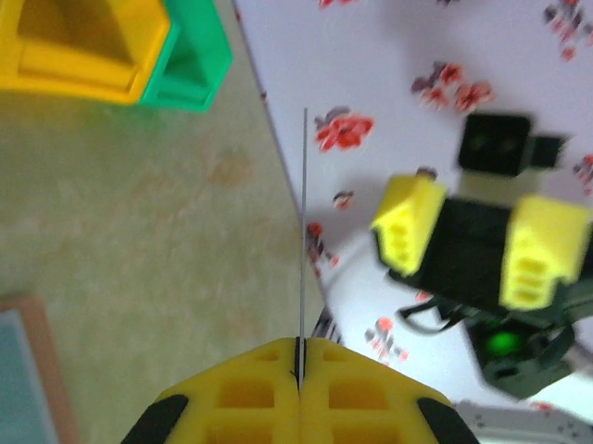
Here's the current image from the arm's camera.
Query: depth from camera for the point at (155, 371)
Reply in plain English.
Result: About 0.266 meters from the camera.
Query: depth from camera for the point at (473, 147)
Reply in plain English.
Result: About 0.238 meters from the camera.
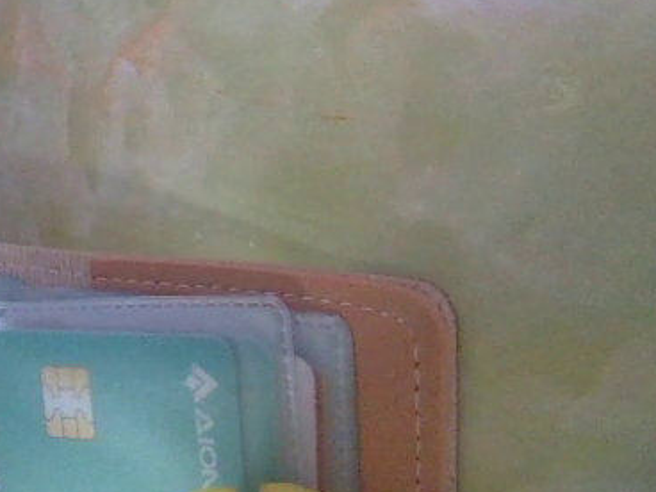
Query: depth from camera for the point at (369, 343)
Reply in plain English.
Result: About 0.086 meters from the camera.
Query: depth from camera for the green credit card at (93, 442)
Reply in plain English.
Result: About 0.100 meters from the camera.
